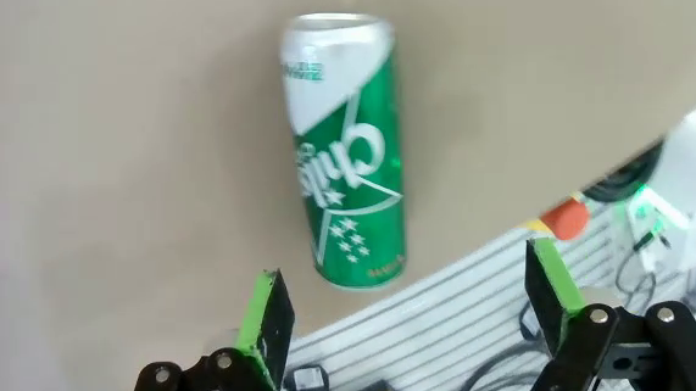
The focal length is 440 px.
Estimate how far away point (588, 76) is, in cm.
27.9
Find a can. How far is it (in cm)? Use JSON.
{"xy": [337, 55], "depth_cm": 17.5}
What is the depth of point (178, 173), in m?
0.221
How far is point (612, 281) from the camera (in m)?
0.559
